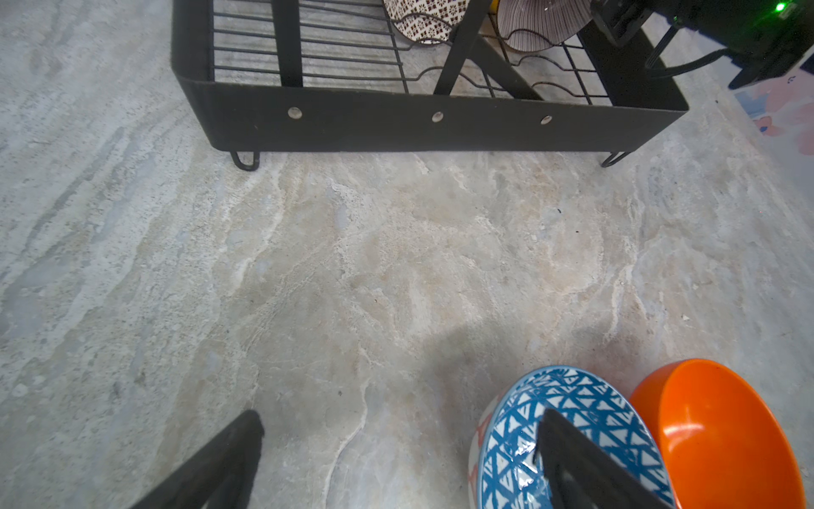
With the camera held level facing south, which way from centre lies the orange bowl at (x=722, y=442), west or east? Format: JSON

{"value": "west"}

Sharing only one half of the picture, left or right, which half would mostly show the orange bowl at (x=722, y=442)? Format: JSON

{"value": "right"}

